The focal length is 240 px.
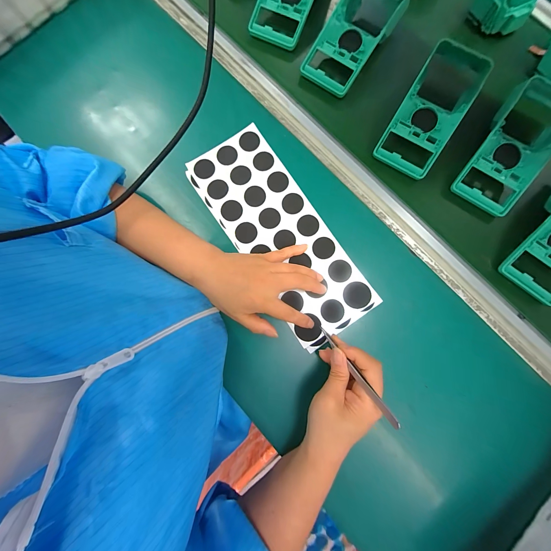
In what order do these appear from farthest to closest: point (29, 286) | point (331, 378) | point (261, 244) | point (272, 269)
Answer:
1. point (261, 244)
2. point (272, 269)
3. point (331, 378)
4. point (29, 286)

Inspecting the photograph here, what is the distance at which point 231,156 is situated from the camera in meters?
0.347

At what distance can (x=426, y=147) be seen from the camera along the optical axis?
0.338 m

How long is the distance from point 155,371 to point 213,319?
0.088 m

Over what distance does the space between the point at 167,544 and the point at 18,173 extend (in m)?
0.315

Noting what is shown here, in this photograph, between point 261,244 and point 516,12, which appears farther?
point 516,12

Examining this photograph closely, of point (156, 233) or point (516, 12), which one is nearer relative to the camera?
point (156, 233)

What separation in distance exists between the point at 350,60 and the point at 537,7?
330mm

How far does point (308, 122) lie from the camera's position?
36.3cm

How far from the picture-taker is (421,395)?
295 mm

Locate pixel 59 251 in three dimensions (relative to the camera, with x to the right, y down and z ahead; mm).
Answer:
(-169, -19, 188)

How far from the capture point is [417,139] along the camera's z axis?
1.115ft

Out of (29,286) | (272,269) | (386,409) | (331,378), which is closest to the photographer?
(29,286)

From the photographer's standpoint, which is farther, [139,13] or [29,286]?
[139,13]

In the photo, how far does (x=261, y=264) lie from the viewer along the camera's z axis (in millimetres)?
288

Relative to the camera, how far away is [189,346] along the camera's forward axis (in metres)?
0.227

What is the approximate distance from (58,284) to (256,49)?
0.443 m

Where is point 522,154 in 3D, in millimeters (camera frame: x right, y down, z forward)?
(339, -166, 331)

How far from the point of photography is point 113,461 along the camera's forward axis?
0.506 feet

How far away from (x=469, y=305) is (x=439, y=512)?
243mm

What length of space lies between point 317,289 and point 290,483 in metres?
0.203

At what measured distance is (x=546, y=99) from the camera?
34.1cm

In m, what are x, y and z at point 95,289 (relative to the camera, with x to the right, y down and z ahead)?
(-0.155, 0.012, 0.208)
